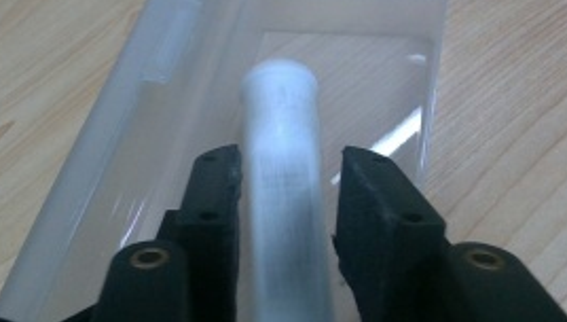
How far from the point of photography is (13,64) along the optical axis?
0.685 feet

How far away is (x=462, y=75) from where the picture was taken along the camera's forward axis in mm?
165

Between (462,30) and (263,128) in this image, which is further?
(462,30)

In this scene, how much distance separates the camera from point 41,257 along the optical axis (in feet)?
0.51

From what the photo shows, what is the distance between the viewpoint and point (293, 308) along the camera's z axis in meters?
0.09

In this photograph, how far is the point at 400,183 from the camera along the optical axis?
88 mm

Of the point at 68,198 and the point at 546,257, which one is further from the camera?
the point at 68,198

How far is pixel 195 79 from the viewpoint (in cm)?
18.1

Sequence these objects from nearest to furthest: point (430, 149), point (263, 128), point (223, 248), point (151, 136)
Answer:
1. point (223, 248)
2. point (263, 128)
3. point (430, 149)
4. point (151, 136)

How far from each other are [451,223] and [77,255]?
0.12 m

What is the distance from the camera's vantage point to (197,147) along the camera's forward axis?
16.9 cm

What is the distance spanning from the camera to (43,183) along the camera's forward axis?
17.3cm

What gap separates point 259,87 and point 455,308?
7.3 cm

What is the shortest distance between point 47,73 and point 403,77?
154 mm

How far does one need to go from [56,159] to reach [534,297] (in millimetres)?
170

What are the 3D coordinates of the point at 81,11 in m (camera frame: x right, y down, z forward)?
(-0.099, -0.073, 0.218)

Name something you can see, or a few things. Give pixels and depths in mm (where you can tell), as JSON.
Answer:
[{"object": "white tube", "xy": [284, 225], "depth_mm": 98}, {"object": "open clear plastic case", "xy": [390, 54]}]

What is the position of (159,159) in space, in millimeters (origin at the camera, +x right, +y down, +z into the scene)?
(-47, 0, 169)
